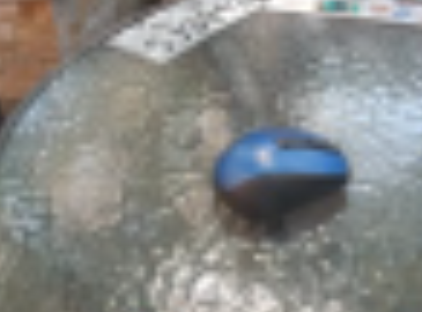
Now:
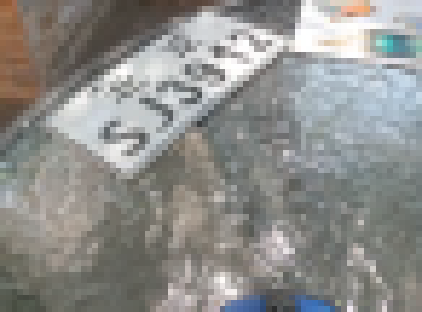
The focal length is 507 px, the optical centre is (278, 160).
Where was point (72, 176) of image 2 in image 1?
[127, 64]
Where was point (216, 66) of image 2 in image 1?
[217, 15]
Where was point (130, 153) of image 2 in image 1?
[162, 54]
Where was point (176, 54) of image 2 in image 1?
[191, 8]
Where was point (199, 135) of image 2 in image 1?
[204, 46]
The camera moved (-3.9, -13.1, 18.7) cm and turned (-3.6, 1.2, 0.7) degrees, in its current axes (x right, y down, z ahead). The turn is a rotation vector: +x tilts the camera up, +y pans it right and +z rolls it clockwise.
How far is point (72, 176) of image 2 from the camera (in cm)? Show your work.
Same point in image 1: (127, 64)
Lens distortion: too large to triangulate
Depth: about 27.9 cm
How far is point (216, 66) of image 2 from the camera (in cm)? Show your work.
Same point in image 1: (217, 15)
Lens distortion: too large to triangulate
Depth: about 35.6 cm
